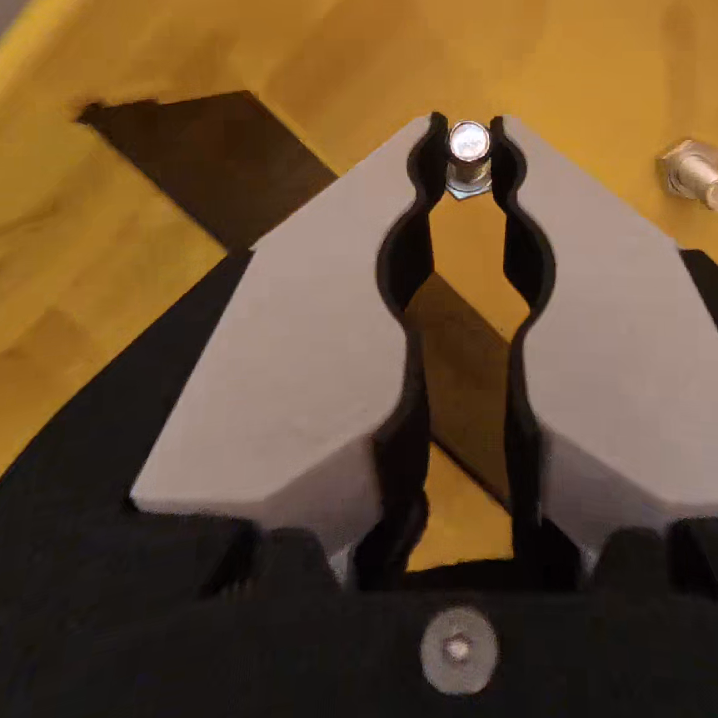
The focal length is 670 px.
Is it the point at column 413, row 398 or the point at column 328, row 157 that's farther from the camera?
the point at column 328, row 157
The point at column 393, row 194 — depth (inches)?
4 inches
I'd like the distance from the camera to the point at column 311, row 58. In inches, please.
8 inches
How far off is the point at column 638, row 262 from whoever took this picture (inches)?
3 inches
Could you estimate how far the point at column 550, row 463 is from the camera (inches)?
3 inches
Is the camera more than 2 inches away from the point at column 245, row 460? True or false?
true
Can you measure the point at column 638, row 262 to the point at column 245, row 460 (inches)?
2 inches
